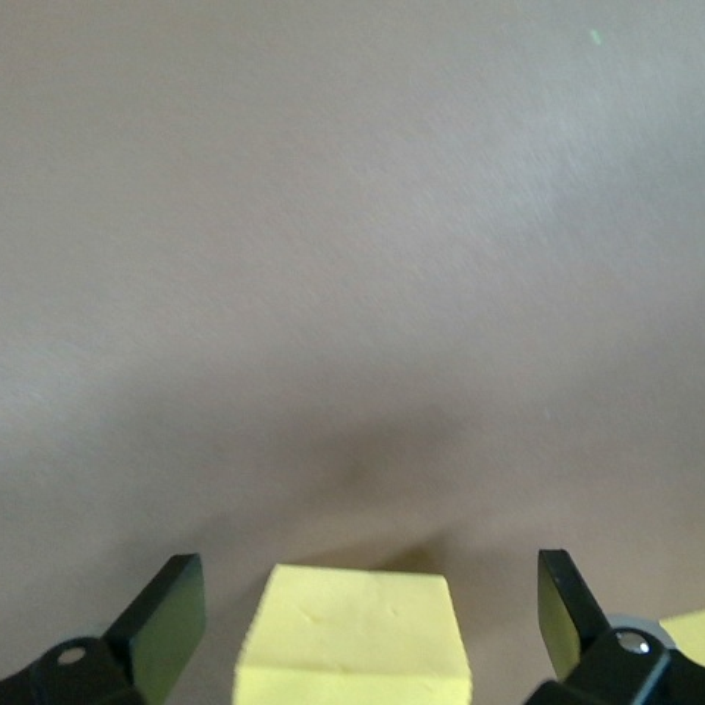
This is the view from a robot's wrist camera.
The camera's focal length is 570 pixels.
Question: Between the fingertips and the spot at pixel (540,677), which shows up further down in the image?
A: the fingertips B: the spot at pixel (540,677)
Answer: B

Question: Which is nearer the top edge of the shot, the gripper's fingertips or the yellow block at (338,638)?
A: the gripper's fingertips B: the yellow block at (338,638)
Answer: A

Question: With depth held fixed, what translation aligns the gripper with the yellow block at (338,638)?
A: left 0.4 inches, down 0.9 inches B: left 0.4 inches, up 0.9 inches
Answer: A

